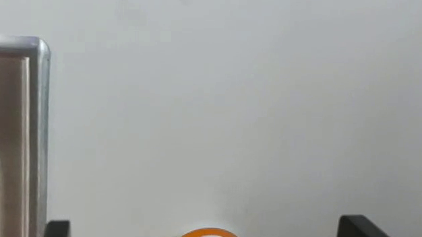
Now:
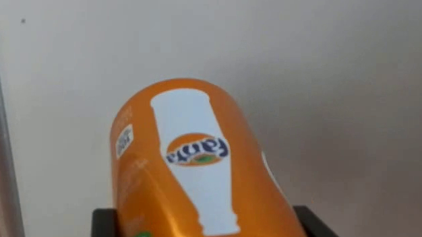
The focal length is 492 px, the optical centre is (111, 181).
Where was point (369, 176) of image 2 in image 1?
out of view
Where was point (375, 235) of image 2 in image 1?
out of view
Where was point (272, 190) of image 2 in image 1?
moved
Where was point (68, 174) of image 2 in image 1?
out of view
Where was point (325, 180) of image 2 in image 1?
out of view
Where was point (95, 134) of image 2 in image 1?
out of view
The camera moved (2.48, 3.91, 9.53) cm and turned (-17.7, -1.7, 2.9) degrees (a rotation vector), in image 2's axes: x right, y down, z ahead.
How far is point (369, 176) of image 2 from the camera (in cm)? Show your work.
Same point in image 1: out of view, so can't triangulate
Depth ≈ 32.0 cm
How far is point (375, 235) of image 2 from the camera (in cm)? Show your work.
Same point in image 1: out of view, so can't triangulate
Depth ≈ 36.3 cm
